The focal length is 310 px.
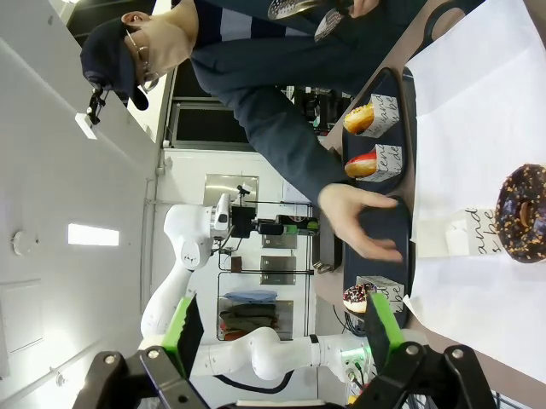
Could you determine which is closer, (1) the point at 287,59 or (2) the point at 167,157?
(1) the point at 287,59

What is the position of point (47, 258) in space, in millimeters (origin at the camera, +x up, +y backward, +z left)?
(-334, -1912, 1661)

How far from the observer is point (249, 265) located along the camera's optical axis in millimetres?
4078

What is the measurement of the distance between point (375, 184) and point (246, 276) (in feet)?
11.840

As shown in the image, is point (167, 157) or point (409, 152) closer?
point (409, 152)

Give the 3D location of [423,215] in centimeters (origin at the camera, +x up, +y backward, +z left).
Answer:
(-0.1, -43.1, -23.4)

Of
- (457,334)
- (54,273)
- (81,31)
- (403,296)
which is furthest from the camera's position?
(81,31)

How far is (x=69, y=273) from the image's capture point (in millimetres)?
2203

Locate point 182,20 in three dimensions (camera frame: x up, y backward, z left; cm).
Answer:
(41.0, -55.1, 18.2)

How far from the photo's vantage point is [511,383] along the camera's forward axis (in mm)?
214

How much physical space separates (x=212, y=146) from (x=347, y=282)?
3.689m

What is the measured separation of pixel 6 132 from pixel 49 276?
3.697 feet

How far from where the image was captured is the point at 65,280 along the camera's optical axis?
2.135 metres

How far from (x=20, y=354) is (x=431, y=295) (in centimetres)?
237.9

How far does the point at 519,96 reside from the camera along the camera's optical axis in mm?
230

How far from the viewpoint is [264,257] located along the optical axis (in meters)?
4.090

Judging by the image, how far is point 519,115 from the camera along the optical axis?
0.236 metres

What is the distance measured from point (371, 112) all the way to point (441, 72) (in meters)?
0.178

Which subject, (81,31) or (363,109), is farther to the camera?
(81,31)

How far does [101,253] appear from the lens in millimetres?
2767

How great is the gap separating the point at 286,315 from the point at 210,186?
2044 mm

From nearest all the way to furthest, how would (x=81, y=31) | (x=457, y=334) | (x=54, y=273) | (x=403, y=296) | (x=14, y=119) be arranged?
(x=457, y=334) → (x=403, y=296) → (x=14, y=119) → (x=54, y=273) → (x=81, y=31)

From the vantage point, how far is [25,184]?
1646 millimetres
